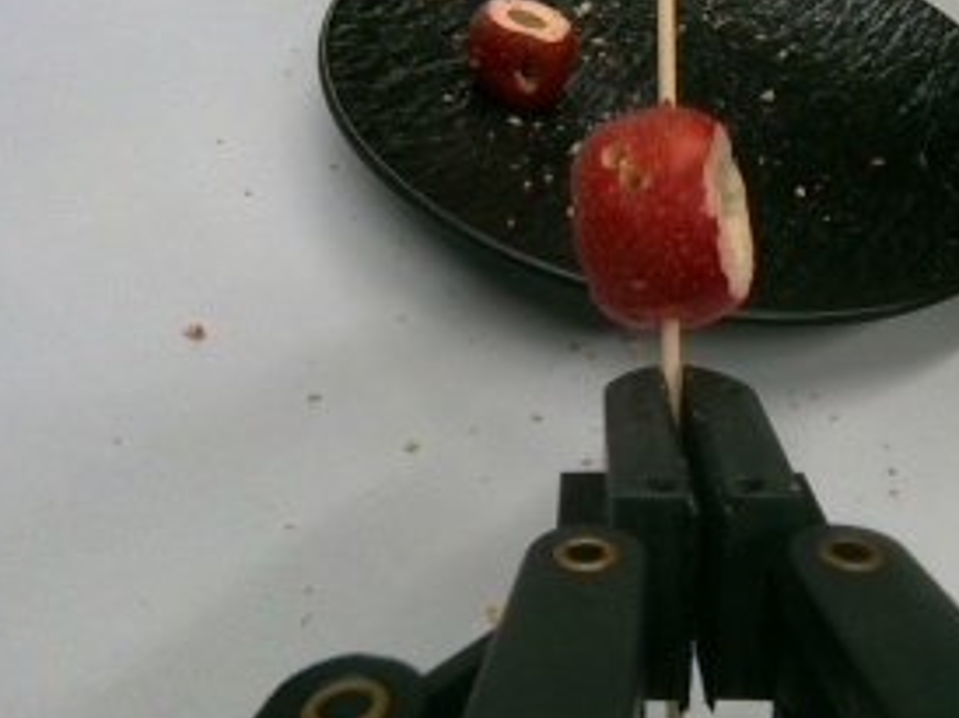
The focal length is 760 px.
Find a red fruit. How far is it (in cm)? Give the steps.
Location: (663, 243)
Edge pixels: (654, 106), (668, 316)
Size in the image = sqrt((668 - 654)^2 + (316 - 106)^2) = 210 px
Actual size ≈ 2.4 cm
Distance from the camera = focal length * actual size / size in the image = 760 * 2.4 / 210 = 8.7 cm
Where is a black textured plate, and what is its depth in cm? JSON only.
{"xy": [876, 113], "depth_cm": 23.7}
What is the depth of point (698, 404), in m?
0.090
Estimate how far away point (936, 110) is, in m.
0.236
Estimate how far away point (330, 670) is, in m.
0.057
